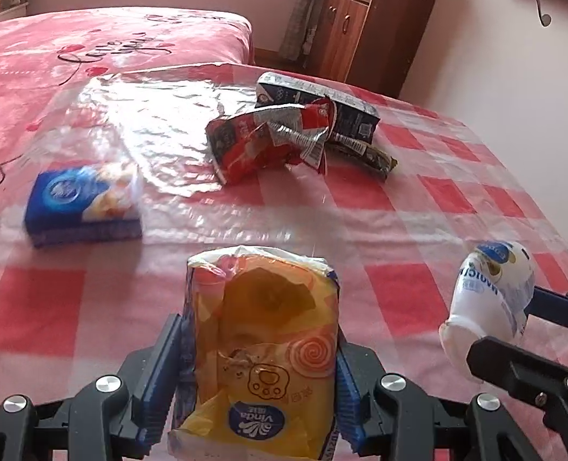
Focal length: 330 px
Prompt: Point to the red wrapper.
Response: (x=267, y=138)

Prompt: I wonder if the spot at (x=67, y=132) is further away from the camera than the spot at (x=257, y=67). (Y/N)
Response: N

Prompt: Find a dark carton. Give the pixel, then the depth in m.
Response: (x=355, y=118), 0.32 m

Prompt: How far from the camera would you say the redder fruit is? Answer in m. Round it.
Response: Not in this picture

